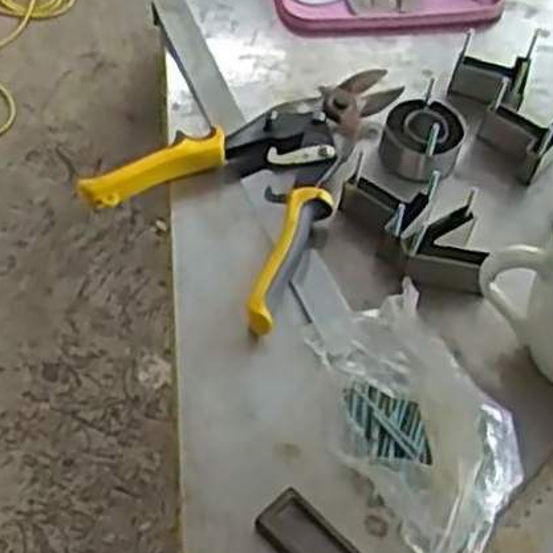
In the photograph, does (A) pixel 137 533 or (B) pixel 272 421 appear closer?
(B) pixel 272 421

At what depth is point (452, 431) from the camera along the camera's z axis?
49.4cm

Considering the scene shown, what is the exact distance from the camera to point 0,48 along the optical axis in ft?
5.80

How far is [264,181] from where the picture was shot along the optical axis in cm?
68.3

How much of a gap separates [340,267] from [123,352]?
84.8 centimetres

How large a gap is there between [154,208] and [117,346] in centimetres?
25.7

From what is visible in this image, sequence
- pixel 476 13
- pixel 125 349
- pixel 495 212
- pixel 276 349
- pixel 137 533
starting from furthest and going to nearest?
pixel 125 349
pixel 137 533
pixel 476 13
pixel 495 212
pixel 276 349

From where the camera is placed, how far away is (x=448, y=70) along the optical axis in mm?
739

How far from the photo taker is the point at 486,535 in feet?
1.70

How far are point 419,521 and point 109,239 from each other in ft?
3.75

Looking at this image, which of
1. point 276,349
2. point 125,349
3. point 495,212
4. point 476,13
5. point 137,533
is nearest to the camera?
point 276,349

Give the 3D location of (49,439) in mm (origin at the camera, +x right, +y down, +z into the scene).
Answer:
(-315, 226, 1342)

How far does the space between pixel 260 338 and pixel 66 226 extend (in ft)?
3.41

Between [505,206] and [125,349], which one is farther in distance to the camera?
[125,349]

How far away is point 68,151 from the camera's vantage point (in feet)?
5.56

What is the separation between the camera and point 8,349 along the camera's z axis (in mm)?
1413

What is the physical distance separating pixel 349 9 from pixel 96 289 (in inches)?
32.88

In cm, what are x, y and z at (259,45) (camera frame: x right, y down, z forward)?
(-1.3, -18.0, 74.2)

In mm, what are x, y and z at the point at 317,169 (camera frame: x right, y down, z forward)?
(28, -73, 652)

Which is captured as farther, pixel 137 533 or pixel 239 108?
pixel 137 533

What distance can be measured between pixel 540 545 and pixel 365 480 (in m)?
0.10

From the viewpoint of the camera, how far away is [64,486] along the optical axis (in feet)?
4.28

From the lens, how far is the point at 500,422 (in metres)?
0.51
